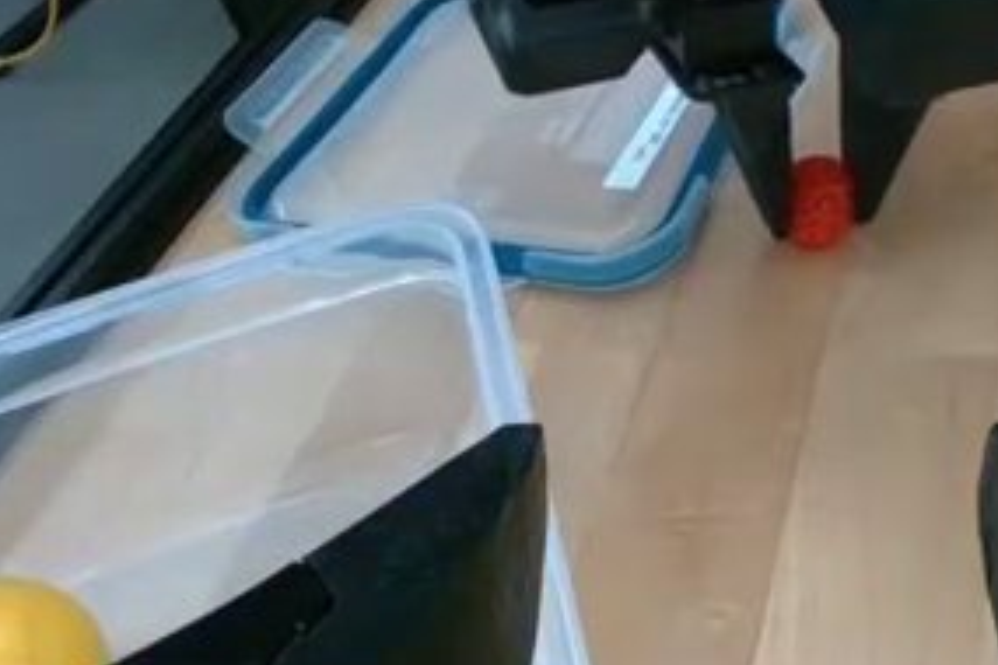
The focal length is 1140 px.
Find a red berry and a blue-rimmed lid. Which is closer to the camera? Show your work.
Red berry: at (817, 176), depth ≈ 33.4 cm
Blue-rimmed lid: at (383, 124), depth ≈ 42.6 cm
Comparison: 33.4 < 42.6
Closer: red berry
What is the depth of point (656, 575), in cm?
26.6
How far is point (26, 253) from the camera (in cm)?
198.3
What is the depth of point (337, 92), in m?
0.44
